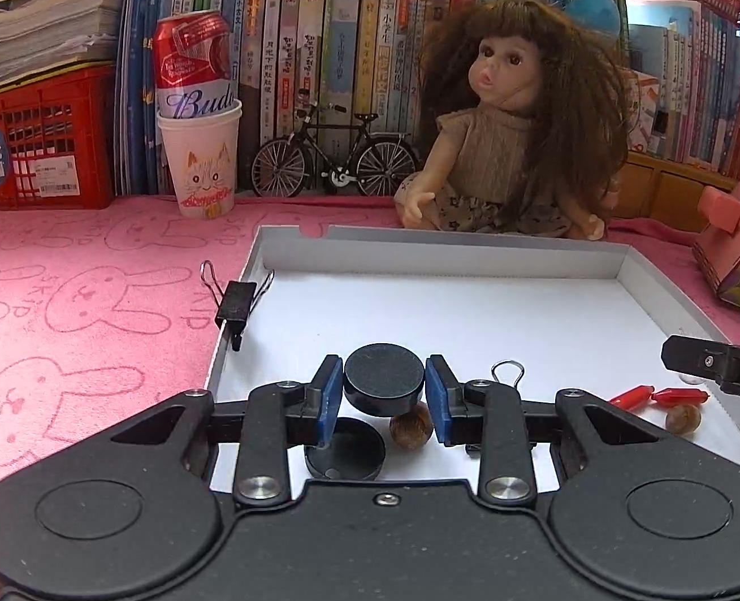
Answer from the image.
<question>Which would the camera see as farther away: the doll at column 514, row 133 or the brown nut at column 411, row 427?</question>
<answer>The doll, I'd say.</answer>
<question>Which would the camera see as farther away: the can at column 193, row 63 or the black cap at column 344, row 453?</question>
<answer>The can, I'd say.</answer>
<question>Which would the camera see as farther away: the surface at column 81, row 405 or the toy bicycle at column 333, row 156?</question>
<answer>The toy bicycle at column 333, row 156, I'd say.</answer>
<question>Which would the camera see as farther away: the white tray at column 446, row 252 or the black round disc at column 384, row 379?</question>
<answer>The white tray, I'd say.</answer>
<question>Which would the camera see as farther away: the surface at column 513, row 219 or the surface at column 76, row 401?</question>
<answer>The surface at column 513, row 219, I'd say.</answer>
